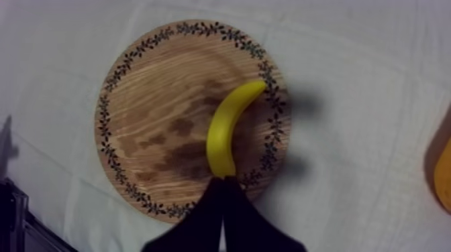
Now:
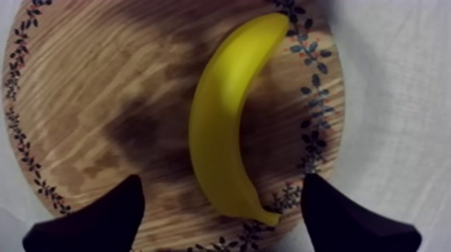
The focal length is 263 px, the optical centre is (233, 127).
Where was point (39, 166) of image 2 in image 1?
[110, 134]
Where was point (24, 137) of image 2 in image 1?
[107, 114]
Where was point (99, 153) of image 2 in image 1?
[154, 134]
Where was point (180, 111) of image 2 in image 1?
[206, 121]
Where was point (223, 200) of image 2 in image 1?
[216, 164]
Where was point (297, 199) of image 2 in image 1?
[257, 180]
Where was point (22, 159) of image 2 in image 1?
[99, 127]
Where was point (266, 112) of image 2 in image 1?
[248, 128]
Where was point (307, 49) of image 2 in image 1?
[274, 100]
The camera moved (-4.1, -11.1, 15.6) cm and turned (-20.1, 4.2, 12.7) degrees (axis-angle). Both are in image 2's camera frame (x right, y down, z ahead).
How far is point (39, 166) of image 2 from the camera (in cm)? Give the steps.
Match in image 1: (110, 134)
Lens distortion: too large to triangulate
Depth ≈ 20.3 cm
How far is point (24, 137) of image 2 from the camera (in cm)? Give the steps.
Match in image 1: (107, 114)
Lens distortion: too large to triangulate
Depth ≈ 19.6 cm
